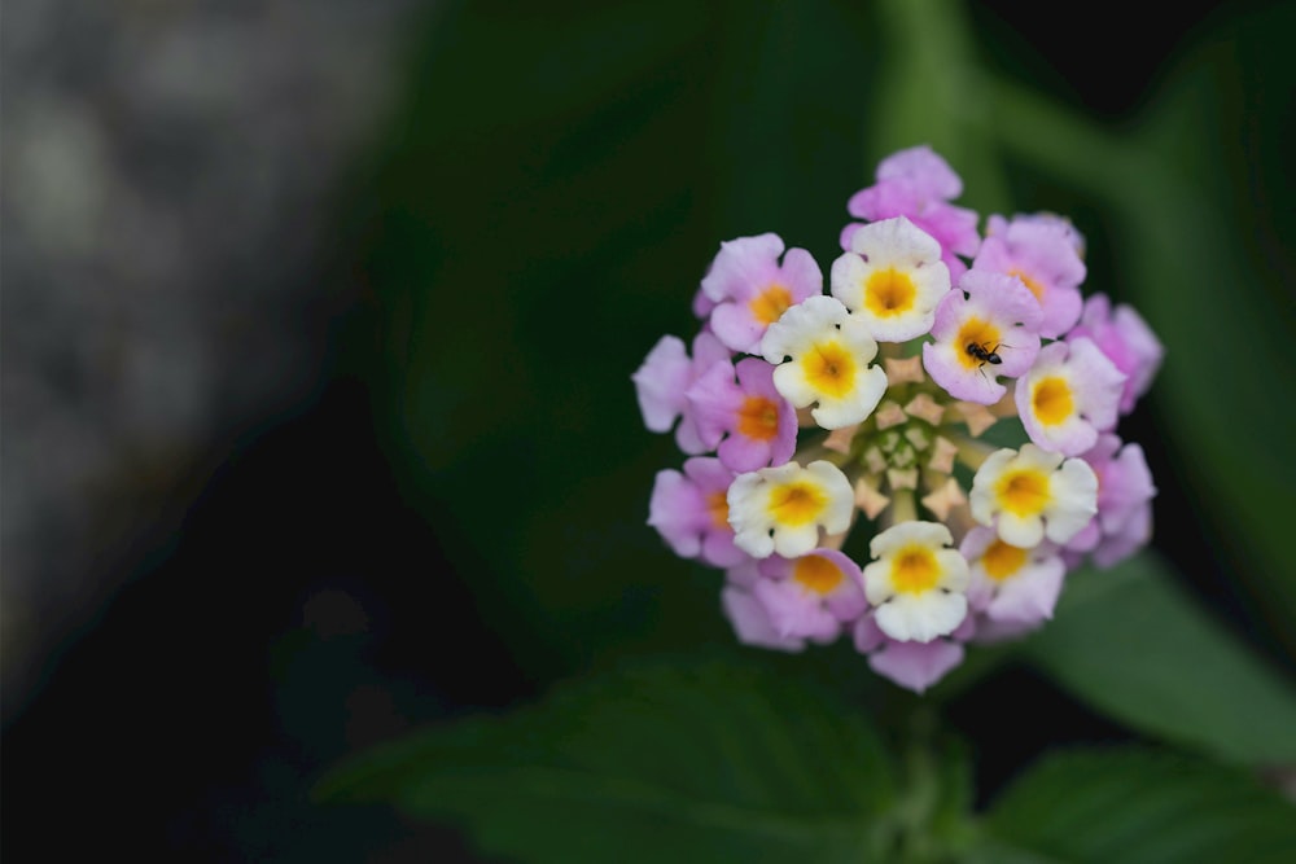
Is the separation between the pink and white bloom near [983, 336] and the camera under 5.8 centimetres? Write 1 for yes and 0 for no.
0
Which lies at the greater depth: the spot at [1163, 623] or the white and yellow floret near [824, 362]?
the spot at [1163, 623]
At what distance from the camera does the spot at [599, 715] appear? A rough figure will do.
14 centimetres
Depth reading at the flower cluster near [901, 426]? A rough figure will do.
12 centimetres
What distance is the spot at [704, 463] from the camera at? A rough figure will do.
12 centimetres
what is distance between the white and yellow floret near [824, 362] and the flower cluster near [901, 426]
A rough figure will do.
1 centimetre
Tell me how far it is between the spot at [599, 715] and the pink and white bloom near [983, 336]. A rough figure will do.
4 centimetres
